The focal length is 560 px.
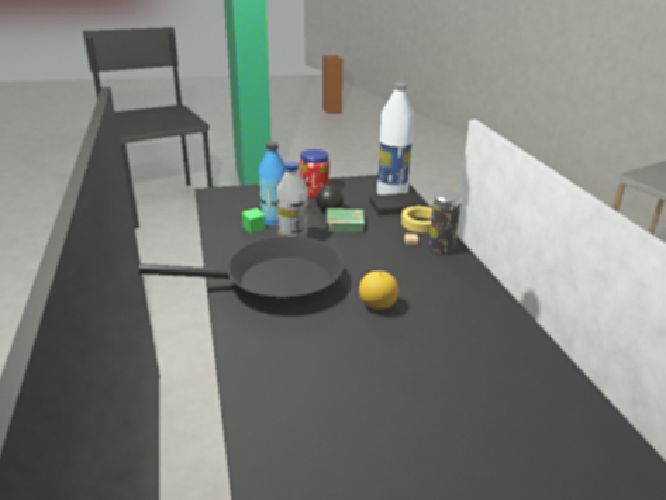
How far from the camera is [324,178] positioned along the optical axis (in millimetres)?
1557

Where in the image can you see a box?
[345, 220]

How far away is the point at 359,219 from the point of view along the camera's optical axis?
55.66 inches

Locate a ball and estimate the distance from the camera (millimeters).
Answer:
[328,199], 1453 millimeters

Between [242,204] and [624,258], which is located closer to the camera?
[624,258]

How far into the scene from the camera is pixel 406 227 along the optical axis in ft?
4.71

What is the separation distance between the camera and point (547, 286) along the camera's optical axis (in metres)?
1.44

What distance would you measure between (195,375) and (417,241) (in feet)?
3.20

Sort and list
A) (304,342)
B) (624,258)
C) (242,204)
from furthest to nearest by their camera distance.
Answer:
(242,204) → (624,258) → (304,342)

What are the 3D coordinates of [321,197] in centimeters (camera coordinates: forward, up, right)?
(145.8, 13.5, -2.9)

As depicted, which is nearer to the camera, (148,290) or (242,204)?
(242,204)

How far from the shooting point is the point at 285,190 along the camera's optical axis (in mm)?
1270

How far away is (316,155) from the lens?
1543mm

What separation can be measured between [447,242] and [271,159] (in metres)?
0.46

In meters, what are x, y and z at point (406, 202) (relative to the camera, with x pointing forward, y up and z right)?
(1.519, 0.130, 0.199)

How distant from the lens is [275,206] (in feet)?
4.62

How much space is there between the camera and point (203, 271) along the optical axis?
45.27 inches

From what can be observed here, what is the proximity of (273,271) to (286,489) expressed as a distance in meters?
0.55

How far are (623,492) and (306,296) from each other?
0.62 meters
